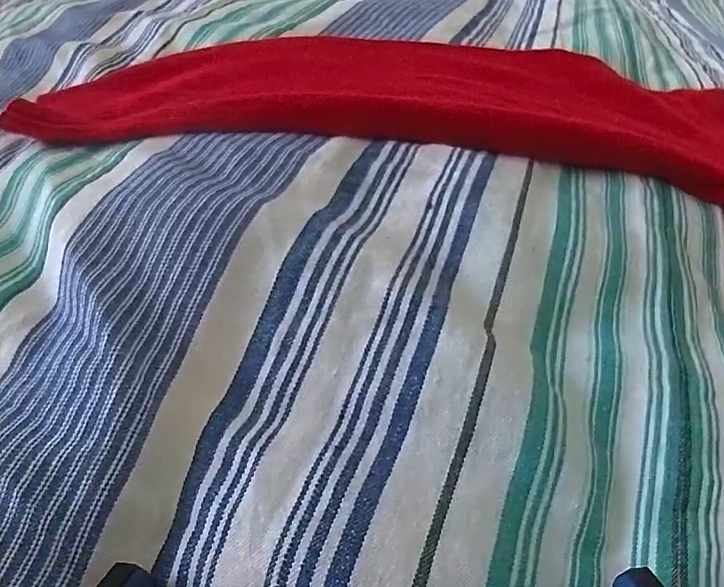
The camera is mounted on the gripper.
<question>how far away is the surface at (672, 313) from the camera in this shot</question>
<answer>6.2 in</answer>
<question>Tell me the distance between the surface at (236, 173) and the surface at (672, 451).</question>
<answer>6.1 in</answer>
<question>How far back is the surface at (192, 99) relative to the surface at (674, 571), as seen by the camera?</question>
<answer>4.4 in</answer>
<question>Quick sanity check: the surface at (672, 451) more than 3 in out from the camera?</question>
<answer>yes</answer>
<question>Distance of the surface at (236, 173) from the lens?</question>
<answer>6.9 in</answer>
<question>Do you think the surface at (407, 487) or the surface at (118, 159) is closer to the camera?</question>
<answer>the surface at (407, 487)</answer>
